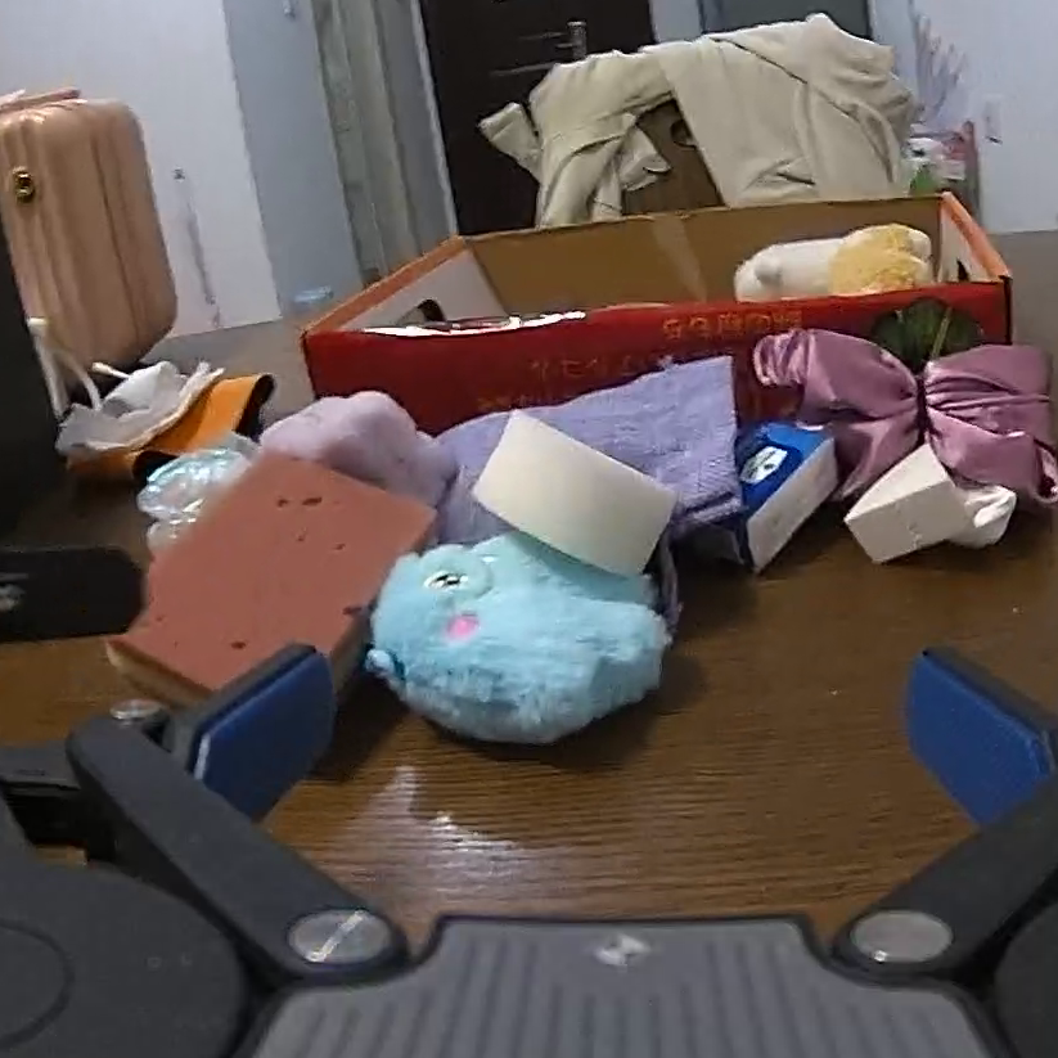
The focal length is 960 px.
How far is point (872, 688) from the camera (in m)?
0.266
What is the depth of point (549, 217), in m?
1.254
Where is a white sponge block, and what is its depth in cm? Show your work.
Position in the image: (577, 494)
Edge pixels: (489, 455), (661, 544)
Size in the image = sqrt((661 - 489)^2 + (544 - 455)^2) = 194 px
Real size: about 5.9 cm
Distance = focal length * real size / size in the image = 960 * 5.9 / 194 = 29.2 cm
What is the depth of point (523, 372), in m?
0.431
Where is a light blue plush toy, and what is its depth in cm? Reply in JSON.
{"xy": [520, 635], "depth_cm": 25.6}
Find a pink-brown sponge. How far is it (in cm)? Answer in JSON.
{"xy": [275, 571], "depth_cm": 28.5}
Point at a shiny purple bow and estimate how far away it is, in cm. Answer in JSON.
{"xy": [931, 404], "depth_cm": 33.8}
